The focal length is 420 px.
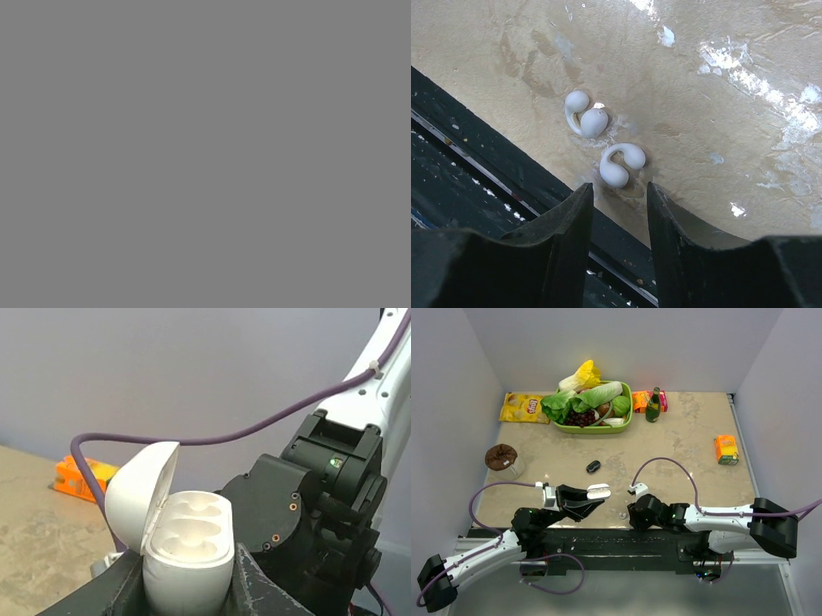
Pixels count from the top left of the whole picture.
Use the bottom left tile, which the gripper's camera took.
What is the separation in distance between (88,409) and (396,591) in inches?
26.18

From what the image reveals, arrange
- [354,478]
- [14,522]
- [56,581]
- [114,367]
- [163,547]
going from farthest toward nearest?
[114,367] → [14,522] → [56,581] → [354,478] → [163,547]

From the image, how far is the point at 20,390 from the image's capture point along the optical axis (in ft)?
2.981

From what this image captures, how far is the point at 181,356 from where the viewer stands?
0.788 m

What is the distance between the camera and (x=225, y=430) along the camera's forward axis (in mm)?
801

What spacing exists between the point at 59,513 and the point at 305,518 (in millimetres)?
514

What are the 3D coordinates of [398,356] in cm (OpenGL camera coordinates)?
(16.7, 9.1, -36.1)

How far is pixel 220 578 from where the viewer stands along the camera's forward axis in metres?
0.107

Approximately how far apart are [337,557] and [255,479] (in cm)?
12.2

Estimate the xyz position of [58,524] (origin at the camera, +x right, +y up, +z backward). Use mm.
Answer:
(-225, -96, -638)

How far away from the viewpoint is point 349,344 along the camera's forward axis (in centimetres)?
69.9

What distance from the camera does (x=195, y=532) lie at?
0.120 meters

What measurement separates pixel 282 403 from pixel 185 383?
0.608 ft

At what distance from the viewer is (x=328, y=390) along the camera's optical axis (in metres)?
0.367

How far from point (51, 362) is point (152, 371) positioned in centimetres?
22.2

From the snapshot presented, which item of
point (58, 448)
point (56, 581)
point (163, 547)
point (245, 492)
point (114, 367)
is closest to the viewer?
point (163, 547)

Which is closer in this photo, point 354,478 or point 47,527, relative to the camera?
point 354,478

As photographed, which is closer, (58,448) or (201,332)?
(201,332)

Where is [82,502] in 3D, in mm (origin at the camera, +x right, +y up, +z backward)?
(-212, -71, -717)

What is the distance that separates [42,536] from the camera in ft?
1.971

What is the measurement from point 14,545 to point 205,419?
40.5cm

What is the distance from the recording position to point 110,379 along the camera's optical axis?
2.756 feet

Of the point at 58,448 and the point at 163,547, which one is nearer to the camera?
the point at 163,547
